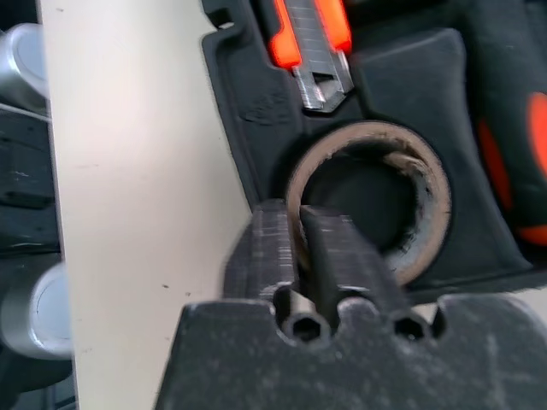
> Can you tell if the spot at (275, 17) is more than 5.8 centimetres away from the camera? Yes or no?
Yes
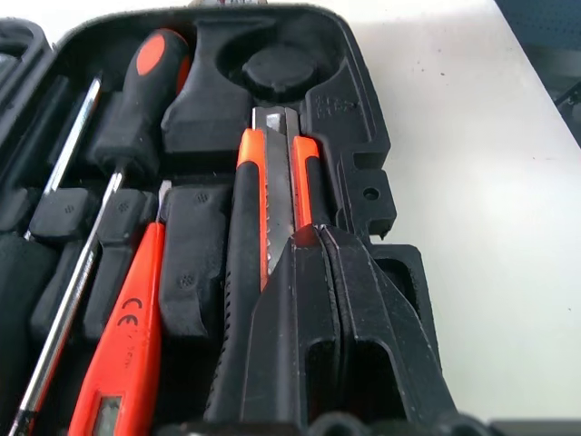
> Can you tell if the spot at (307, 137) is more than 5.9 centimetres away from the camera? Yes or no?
Yes
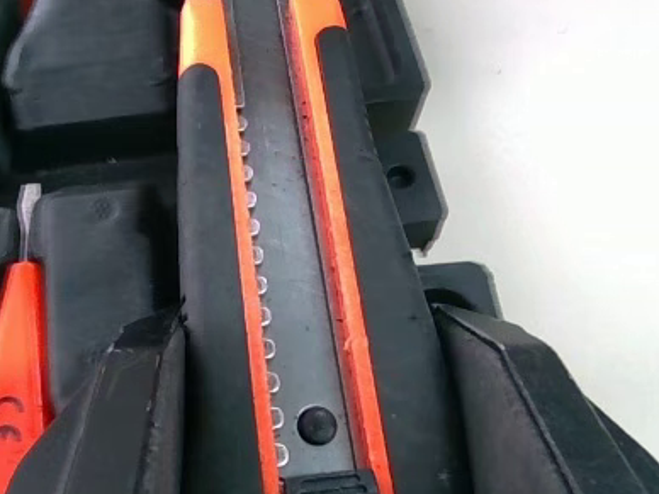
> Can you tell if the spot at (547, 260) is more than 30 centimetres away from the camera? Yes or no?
No
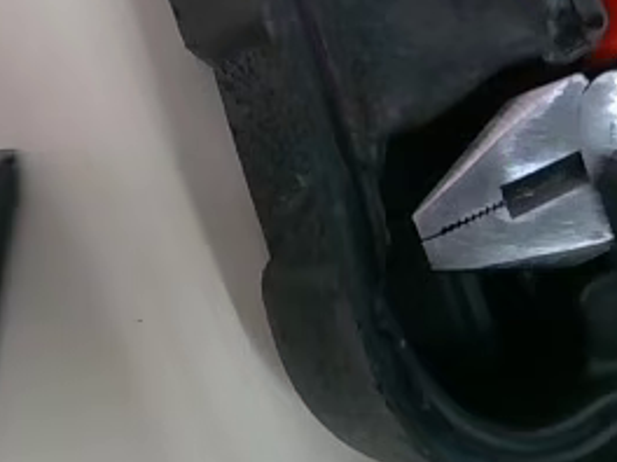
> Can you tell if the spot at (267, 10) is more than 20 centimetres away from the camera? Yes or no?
No
